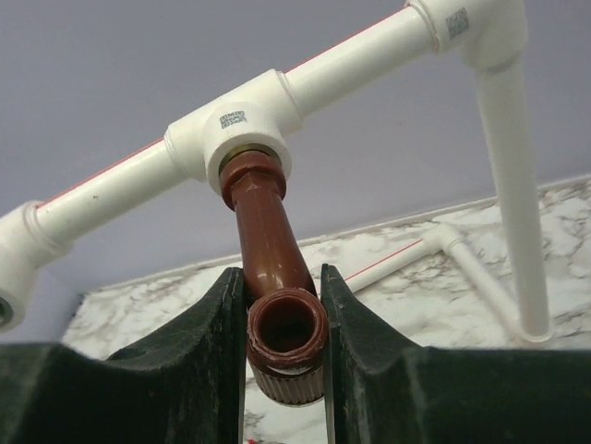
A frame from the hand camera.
<question>Locate the brown faucet with one point.</question>
<answer>(268,222)</answer>
<question>What distance is there between the point at (174,78) and the point at (425,173)? Tell me briefly.</question>
<answer>Straight line: 36.8 cm.</answer>
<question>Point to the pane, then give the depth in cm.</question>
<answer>I don't see the pane anywhere in the frame.</answer>
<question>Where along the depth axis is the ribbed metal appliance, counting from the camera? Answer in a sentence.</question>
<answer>This photo doesn't show any ribbed metal appliance.</answer>
<question>Depth order question: does the point at (522,236) come after the point at (157,45) going away from the camera? Return a boolean.</question>
<answer>false</answer>
